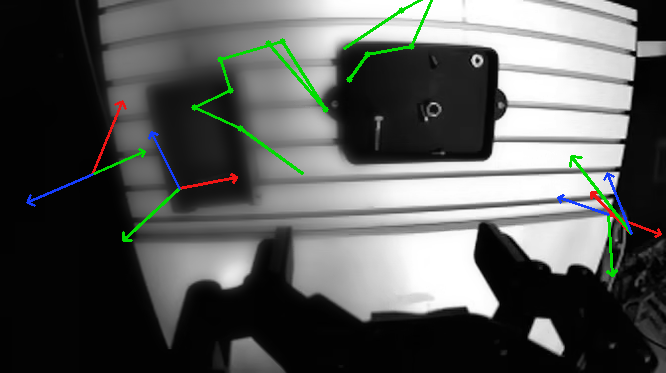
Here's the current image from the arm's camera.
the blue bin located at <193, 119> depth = 45.7 cm
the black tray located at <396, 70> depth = 44.1 cm
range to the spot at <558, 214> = 53.2 cm
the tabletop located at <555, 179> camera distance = 50.8 cm
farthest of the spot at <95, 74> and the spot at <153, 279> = the spot at <153, 279>
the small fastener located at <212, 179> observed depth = 48.1 cm
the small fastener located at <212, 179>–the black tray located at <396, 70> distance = 27.0 cm
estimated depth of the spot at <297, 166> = 49.0 cm
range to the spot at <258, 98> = 45.4 cm
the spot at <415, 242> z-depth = 53.0 cm
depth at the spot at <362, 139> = 47.2 cm
